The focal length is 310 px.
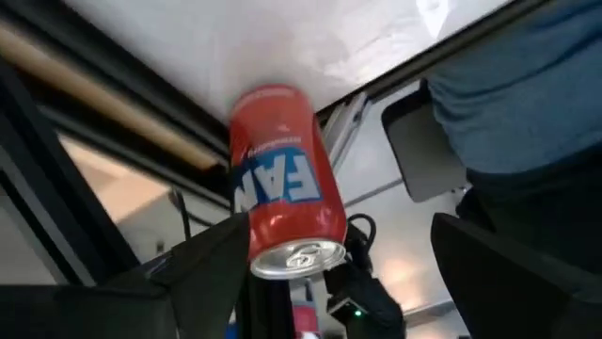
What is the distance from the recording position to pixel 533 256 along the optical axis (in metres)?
0.069

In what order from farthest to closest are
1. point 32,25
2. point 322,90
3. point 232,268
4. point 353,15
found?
point 322,90 → point 353,15 → point 32,25 → point 232,268

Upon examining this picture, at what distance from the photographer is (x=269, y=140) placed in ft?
0.629

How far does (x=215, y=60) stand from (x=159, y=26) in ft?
0.120

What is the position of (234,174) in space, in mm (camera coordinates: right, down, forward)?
(-45, 1, 199)

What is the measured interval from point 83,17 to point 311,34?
0.421ft

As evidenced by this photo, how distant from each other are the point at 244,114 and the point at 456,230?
6.39 inches

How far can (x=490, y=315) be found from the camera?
0.241 feet

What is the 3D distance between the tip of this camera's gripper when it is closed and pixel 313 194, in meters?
0.065

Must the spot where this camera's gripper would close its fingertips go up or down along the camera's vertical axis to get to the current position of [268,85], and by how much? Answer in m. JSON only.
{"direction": "up", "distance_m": 0.082}

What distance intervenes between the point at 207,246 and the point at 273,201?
9.4 centimetres

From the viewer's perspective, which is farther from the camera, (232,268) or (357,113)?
(357,113)

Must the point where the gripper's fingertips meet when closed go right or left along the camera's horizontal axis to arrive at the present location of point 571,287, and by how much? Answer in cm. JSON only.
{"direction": "right", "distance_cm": 4.0}

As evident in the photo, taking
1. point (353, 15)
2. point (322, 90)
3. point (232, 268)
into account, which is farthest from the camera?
point (322, 90)

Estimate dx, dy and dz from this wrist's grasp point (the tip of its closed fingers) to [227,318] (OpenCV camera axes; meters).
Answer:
(-0.032, 0.023, -0.023)

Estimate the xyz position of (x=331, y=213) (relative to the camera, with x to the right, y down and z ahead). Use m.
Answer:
(0.016, 0.023, 0.173)

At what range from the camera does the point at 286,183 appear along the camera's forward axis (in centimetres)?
17.5

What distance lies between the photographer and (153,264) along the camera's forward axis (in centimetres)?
6.6

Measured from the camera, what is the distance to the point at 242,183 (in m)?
0.188

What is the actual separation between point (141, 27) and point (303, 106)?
109mm

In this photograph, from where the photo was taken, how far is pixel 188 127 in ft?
0.726

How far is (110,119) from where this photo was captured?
0.218 meters

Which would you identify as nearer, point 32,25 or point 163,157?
point 32,25

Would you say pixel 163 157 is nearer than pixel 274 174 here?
No

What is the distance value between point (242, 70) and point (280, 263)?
5.06 inches

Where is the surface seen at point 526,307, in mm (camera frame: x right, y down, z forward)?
(46, 28, 62)

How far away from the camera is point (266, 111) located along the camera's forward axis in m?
0.205
